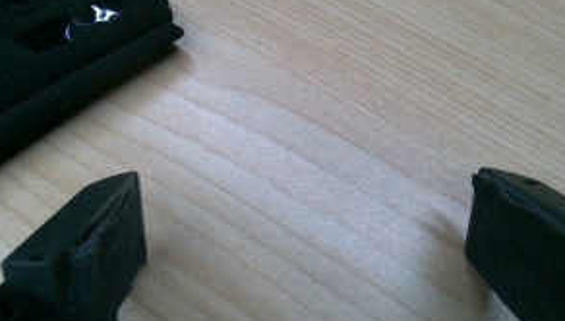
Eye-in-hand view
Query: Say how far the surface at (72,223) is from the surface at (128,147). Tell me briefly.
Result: ~5.1 cm
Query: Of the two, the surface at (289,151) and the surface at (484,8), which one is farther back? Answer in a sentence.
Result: The surface at (484,8) lies farther out.
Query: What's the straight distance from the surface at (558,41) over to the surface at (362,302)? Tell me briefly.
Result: Just about 10.7 cm.
